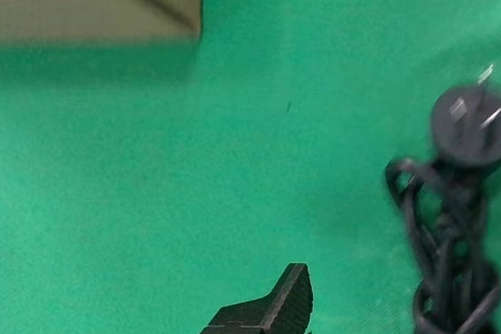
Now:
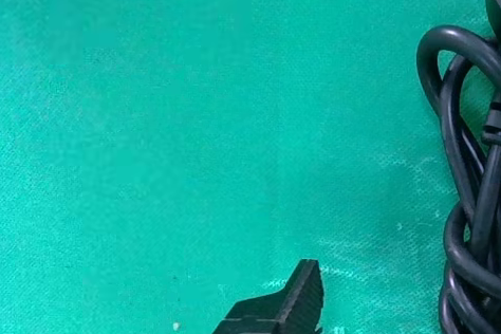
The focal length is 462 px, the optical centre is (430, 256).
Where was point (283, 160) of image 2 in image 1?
[284, 253]
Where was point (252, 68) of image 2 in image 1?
[258, 184]
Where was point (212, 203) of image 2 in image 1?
[226, 291]
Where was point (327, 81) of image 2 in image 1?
[317, 193]
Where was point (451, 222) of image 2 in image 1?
[418, 295]
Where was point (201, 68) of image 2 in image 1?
[217, 185]
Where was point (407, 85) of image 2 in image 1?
[379, 193]
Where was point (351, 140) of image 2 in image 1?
[337, 236]
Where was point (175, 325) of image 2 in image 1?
out of view
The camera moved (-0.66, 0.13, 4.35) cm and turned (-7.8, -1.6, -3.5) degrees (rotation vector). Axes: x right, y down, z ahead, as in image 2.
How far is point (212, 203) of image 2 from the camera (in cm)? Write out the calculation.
Same point in image 1: (226, 291)
Lens distortion: small
Corrected for the turn = (226, 291) rotated by (7.8, 1.6, 3.5) degrees = (241, 216)
Disparity in x = 241 - 212 = 29 px
Pixels from centre = 241 - 430 = -189 px
Depth = (focal length × move right - pixels from centre × move ahead) / disparity = (462 × (-0.66) - (-189) × 4.35) / 29 = (-304.92 - (-822.15)) / 29 = 517.23 / 29 = 17.8 cm
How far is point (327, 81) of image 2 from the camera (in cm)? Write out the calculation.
Same point in image 1: (317, 193)
Lens distortion: small
Corrected for the turn = (317, 193) rotated by (7.8, 1.6, 3.5) degrees = (334, 121)
Disparity in y = 121 - 81 = 40 px
Pixels from centre = 121 - 256 = -135 px
Depth = (focal length × move down - pixels from centre × move ahead) / disparity = (462 × 0.13 - (-135) × 4.35) / 40 = (60.06 - (-587.25)) / 40 = 647.31 / 40 = 16.2 cm
